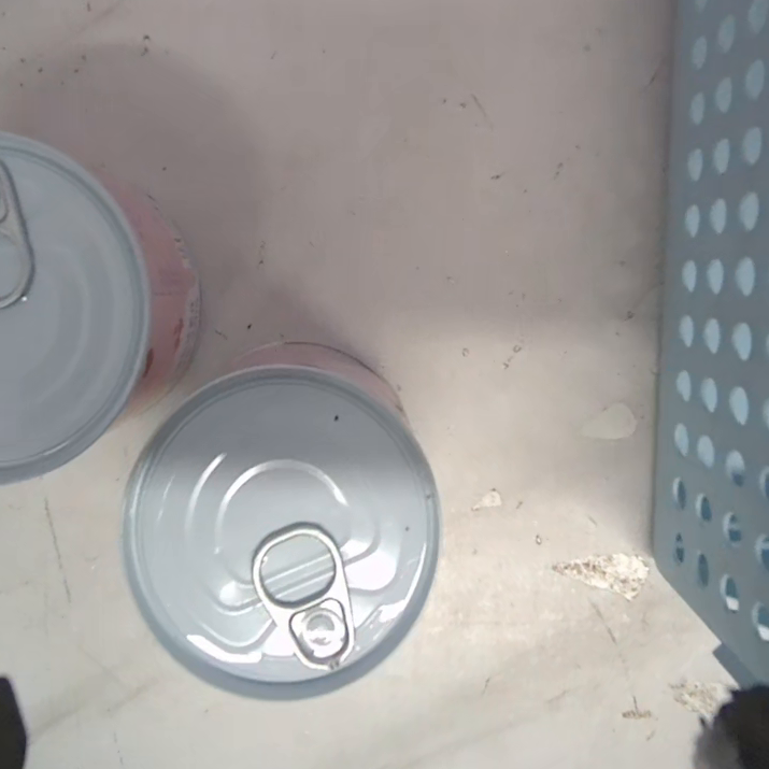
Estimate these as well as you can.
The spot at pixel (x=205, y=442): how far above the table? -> Relative to the table, the height of the spot at pixel (x=205, y=442) is 6 centimetres.
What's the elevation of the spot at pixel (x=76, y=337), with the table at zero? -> The spot at pixel (x=76, y=337) is 6 centimetres above the table.
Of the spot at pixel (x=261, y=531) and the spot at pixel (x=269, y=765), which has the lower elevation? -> The one that's lower is the spot at pixel (x=269, y=765).
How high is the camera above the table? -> The lens's height over the table is 23 centimetres.
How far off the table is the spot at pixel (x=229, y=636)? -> The spot at pixel (x=229, y=636) is 6 centimetres above the table.
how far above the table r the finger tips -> The tool tip's height over the table is 14 centimetres.
